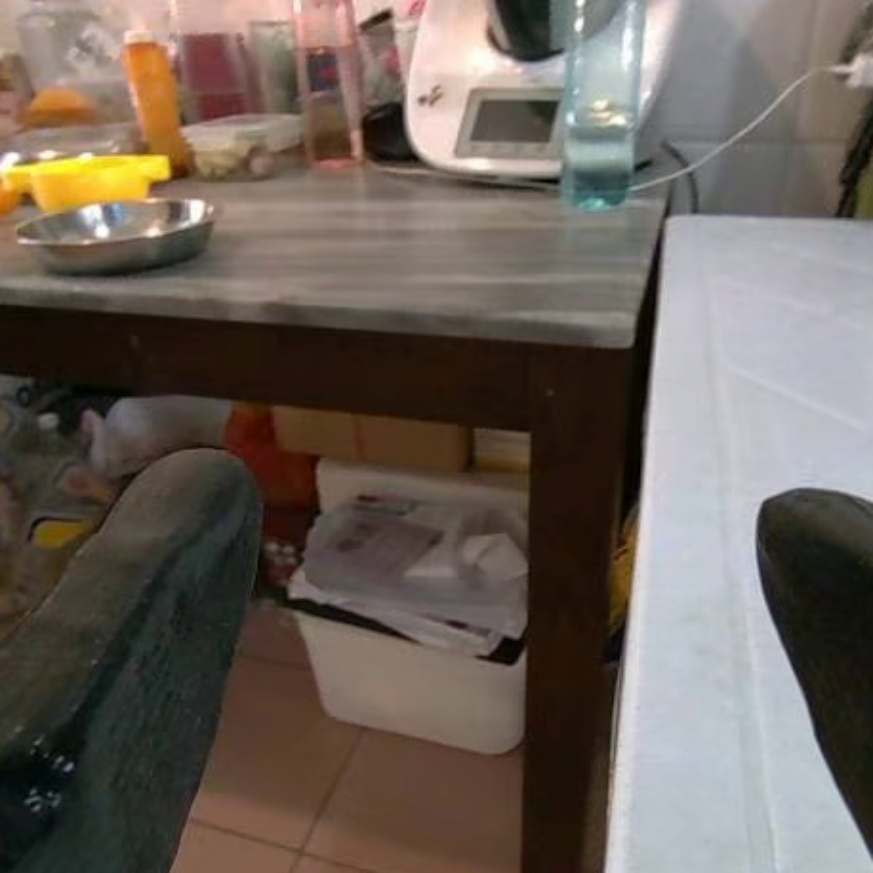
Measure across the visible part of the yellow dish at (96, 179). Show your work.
Physical size ≈ 14.1 cm
Endpoints: (12, 191), (171, 169)
Size in the image = √((171 − 12)² + (191 − 169)²) = 161 px
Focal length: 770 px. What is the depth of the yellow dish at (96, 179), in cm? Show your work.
Distance from the camera = focal length × physical size / size in the image = 770 × 14.1 / 161 = 67.4 cm
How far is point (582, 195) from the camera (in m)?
0.723
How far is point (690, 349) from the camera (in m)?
0.405
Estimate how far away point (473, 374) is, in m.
0.503
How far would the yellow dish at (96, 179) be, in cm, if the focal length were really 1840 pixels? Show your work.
Distance from the camera = focal length × physical size / size in the image = 1840 × 14.1 / 161 = 161.1 cm
